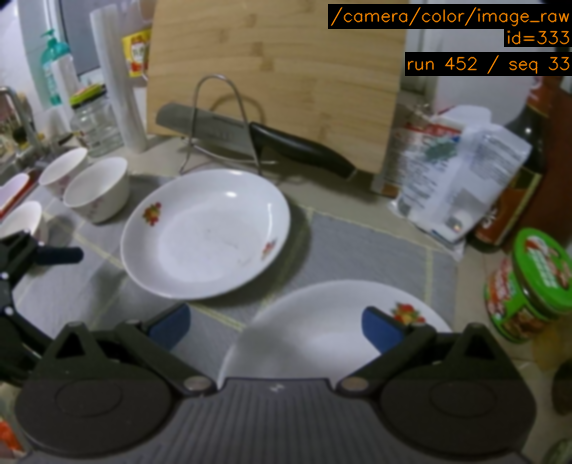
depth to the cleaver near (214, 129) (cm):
31.4
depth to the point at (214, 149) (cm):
41.6
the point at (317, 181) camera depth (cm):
34.7
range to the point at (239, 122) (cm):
28.9
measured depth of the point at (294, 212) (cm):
30.7
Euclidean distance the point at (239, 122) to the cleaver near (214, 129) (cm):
4.4
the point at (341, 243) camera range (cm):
27.6
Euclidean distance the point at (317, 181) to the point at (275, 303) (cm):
20.8
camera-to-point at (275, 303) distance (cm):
19.1
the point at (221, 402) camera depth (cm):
4.9
